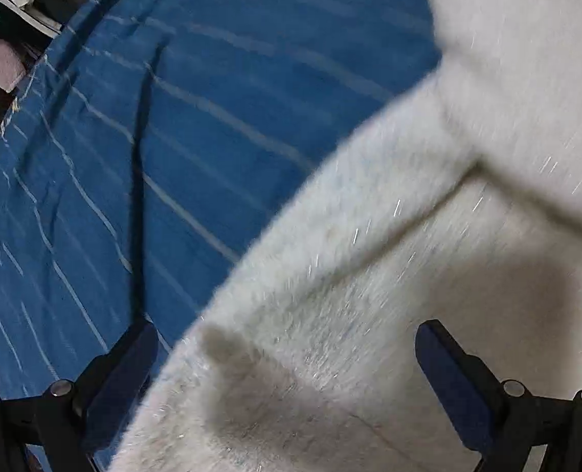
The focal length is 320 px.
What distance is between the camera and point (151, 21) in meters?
0.268

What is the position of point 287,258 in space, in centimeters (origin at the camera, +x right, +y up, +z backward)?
(-0.2, -1.0, -13.4)

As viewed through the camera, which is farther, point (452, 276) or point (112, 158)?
point (112, 158)

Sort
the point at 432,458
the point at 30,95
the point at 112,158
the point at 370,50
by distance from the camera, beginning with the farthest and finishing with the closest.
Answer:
the point at 30,95 → the point at 112,158 → the point at 370,50 → the point at 432,458

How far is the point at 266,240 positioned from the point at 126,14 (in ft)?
1.332

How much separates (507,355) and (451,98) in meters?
0.116

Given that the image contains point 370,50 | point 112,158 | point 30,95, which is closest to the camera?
point 370,50

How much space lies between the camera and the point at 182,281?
0.518 ft

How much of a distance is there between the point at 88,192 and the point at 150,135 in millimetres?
72

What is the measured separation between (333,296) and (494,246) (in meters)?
0.072

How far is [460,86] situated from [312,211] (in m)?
0.093

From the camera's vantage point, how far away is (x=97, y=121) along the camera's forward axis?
23.5 centimetres

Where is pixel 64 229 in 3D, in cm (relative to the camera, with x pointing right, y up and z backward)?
(-18.5, 0.5, -20.8)

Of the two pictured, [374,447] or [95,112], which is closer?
[374,447]

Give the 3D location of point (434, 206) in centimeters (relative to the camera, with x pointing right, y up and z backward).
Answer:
(6.0, 1.2, -12.2)

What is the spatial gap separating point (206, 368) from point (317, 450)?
6.1 cm

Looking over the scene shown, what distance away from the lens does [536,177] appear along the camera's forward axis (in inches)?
4.15

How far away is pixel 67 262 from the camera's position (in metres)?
0.197

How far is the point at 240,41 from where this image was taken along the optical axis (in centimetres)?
19.7

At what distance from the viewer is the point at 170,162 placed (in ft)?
0.606

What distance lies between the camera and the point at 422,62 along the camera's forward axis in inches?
5.63

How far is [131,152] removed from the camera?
202 mm
